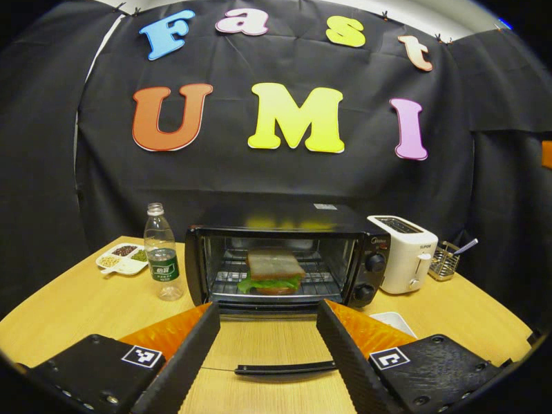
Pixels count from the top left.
<question>Is the surface at (251,284) or the electric oven near (287,255) the nearer one?</question>
<answer>The surface at (251,284)</answer>
<question>hey which is further back, the surface at (461,191) or the surface at (208,356)</question>
<answer>The surface at (461,191)</answer>
<question>What depth does the camera see the surface at (229,355) at in centimeters?</question>
<answer>25.5 cm</answer>
<question>What depth does the camera see the surface at (132,81) at in centimeters?</question>
<answer>59.2 cm</answer>
<question>depth from camera for the surface at (253,132)
(Unit: centimeters)</question>
<answer>71.6 cm</answer>
